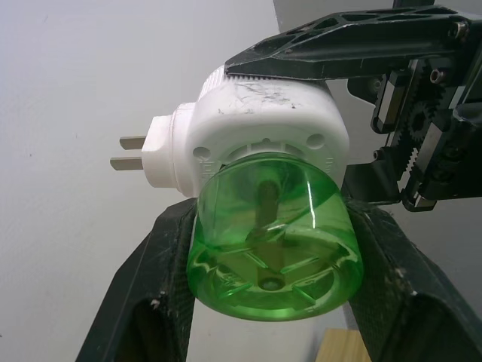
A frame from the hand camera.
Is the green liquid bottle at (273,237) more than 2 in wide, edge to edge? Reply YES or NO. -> NO.
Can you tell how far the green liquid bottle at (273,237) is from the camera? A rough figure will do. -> 6 cm.
